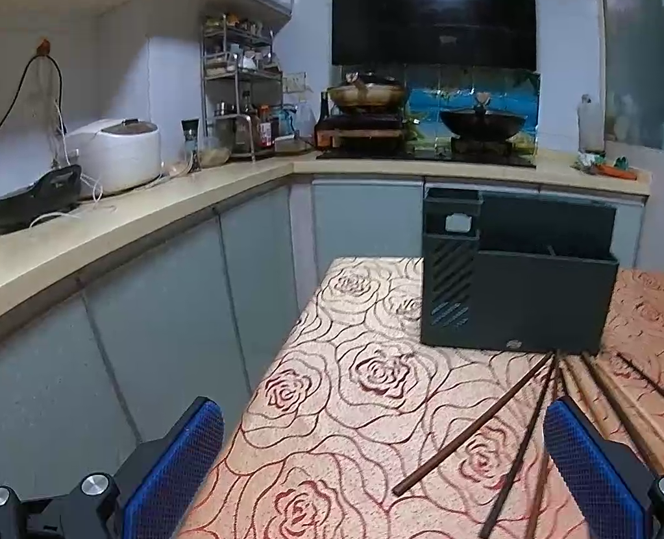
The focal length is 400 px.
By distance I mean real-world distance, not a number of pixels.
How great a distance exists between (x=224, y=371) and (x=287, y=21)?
5.165 feet

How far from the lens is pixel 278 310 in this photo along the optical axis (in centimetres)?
130.8

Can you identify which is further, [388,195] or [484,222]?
[388,195]

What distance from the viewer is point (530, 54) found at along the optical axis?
4.284 feet

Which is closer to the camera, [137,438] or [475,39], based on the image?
[137,438]

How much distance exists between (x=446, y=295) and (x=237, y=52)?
134.8 centimetres

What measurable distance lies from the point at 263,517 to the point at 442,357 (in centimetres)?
25.0

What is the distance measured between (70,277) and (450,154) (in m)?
1.250

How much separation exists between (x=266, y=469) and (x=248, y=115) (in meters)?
1.340

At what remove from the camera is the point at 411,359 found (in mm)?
404

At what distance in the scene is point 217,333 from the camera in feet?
3.106

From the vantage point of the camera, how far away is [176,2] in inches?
43.73

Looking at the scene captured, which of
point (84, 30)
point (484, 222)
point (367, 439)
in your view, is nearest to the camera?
point (367, 439)

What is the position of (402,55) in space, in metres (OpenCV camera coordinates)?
(0.263, -0.885, 1.460)

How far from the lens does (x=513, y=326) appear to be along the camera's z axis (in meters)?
0.389

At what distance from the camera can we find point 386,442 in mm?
297

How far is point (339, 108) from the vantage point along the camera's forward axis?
4.711ft

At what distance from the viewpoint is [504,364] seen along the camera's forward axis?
38.1cm

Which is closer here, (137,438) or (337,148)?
(137,438)

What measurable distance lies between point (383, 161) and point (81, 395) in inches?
40.86

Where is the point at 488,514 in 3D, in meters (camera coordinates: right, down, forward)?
(0.101, 0.165, 0.217)

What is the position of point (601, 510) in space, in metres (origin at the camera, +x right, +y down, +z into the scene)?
(0.057, 0.053, 0.060)

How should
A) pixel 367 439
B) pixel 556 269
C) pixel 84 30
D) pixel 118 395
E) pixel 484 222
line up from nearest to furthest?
pixel 367 439, pixel 556 269, pixel 484 222, pixel 118 395, pixel 84 30
